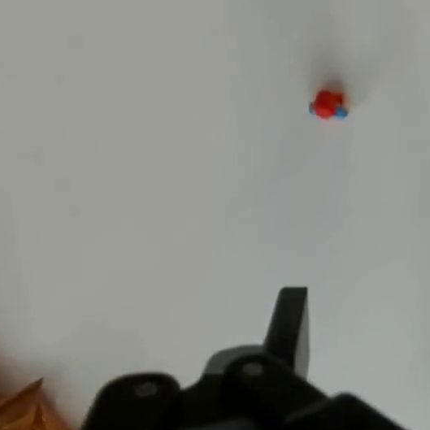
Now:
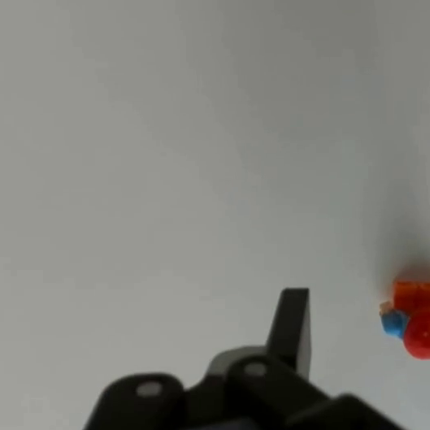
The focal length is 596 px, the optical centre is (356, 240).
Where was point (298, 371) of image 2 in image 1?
on the gripper
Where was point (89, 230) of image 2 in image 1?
[158, 59]
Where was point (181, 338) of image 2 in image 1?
[205, 124]
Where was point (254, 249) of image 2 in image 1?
[246, 73]
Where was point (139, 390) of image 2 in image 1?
on the gripper
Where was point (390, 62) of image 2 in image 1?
out of view
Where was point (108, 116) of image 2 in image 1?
out of view
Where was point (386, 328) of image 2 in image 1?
[313, 112]
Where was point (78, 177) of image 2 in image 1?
[154, 29]
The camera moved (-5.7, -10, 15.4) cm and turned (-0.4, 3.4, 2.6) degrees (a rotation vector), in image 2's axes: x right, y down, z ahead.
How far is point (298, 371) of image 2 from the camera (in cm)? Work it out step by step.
Same point in image 1: it moves with the camera, so can't triangulate
Estimated depth ≈ 12.7 cm
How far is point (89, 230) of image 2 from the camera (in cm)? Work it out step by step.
Same point in image 1: (158, 59)
Lens distortion: small
Corrected for the turn = (158, 59) rotated by (0.4, -3.4, -2.6) degrees = (109, 61)
Parallax in y = 61 - 230 = -169 px
Pixels from centre = 61 - 240 = -179 px
Depth = (focal length * move down - pixels from centre * move ahead) / parallax = (596 * (-10) - (-179) * 15.4) / (-169) = (-5960 - (-2756.6)) / (-169) = -3203.4 / (-169) = 19.0 cm
